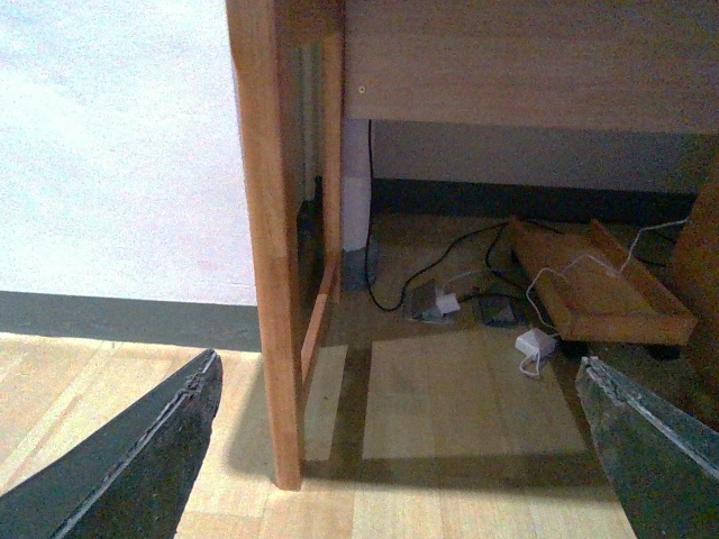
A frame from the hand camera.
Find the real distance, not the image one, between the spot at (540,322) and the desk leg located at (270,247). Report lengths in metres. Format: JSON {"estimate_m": 0.756}
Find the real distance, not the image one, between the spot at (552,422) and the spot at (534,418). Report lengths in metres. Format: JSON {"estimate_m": 0.029}
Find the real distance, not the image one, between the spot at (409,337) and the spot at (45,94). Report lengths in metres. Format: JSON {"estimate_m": 0.747}
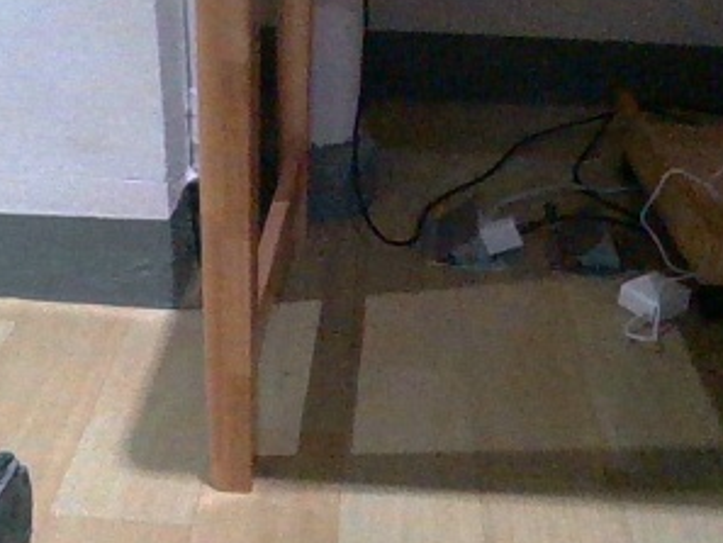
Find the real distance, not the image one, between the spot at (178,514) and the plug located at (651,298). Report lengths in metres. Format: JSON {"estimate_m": 0.559}
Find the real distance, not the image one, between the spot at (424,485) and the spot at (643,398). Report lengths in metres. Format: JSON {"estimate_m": 0.258}
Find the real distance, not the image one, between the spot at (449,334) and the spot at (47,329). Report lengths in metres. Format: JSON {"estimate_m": 0.425}
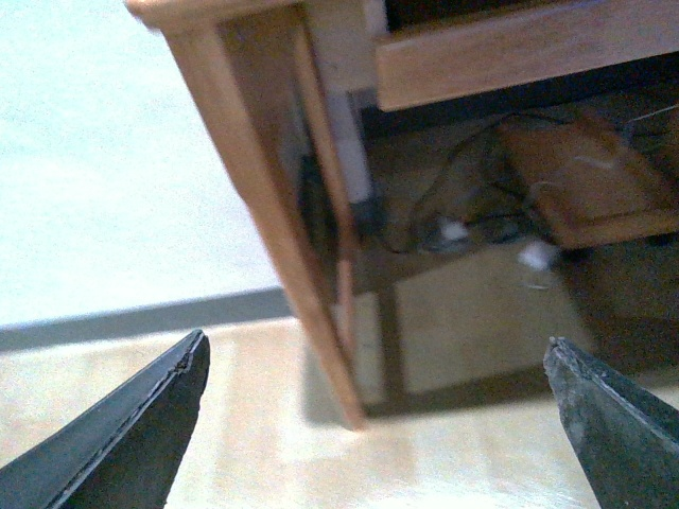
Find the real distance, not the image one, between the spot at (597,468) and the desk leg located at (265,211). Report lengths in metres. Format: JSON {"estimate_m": 0.337}
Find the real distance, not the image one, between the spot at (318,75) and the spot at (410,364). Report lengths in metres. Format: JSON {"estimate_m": 0.587}
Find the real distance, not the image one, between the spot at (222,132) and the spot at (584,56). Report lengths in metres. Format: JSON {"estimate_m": 0.258}
